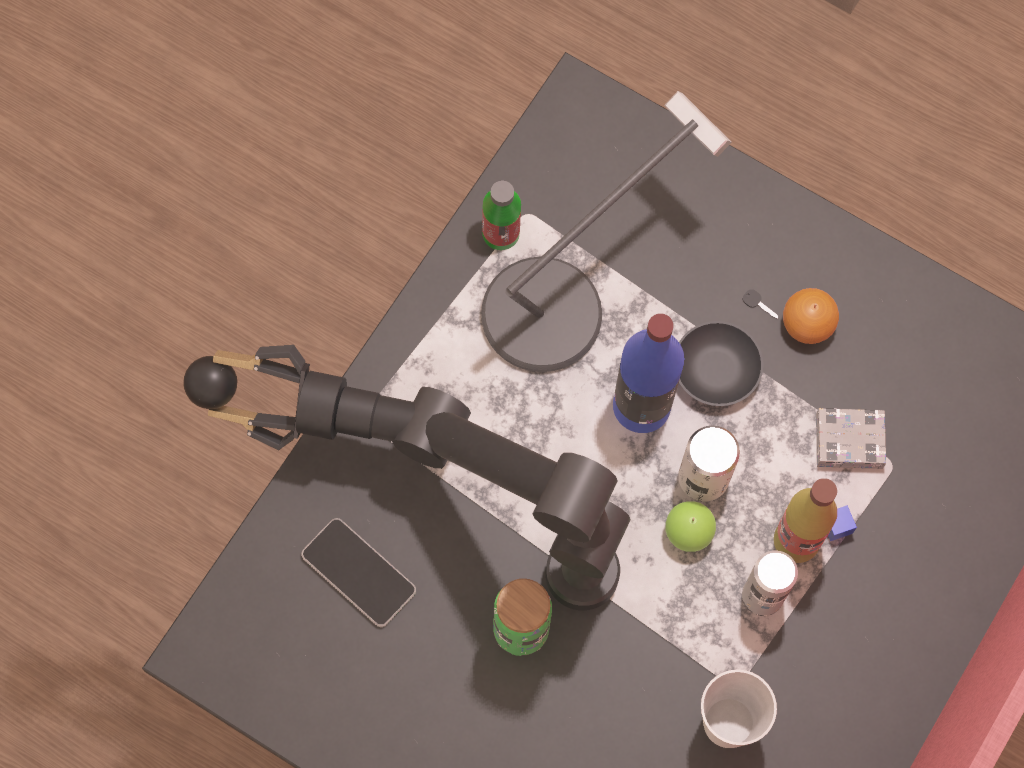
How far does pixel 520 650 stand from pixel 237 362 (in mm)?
498

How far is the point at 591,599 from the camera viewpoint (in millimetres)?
2726

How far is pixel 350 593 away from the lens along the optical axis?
2.754 m

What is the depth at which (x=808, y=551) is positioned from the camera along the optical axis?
2727 millimetres

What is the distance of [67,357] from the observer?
373.2 centimetres

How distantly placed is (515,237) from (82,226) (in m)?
1.189

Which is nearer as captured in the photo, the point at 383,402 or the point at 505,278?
the point at 383,402

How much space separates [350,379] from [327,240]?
0.993 meters

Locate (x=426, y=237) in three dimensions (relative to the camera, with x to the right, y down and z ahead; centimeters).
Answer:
(-14.9, -25.5, 381.3)

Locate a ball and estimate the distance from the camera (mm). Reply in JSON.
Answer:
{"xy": [209, 383], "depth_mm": 2701}

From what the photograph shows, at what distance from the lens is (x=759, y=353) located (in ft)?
9.324

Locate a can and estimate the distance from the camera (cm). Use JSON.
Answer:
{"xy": [708, 463], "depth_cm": 269.4}

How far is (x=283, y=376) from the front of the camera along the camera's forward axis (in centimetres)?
270.0

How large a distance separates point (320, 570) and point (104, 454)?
1.024 metres

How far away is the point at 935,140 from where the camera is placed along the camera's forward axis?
3.889 meters

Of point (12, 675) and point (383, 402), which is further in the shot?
point (12, 675)

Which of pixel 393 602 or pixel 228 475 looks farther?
pixel 228 475

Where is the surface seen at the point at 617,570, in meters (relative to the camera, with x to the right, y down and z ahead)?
(0.132, 0.233, 2.739)

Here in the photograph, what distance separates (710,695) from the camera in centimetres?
266.5
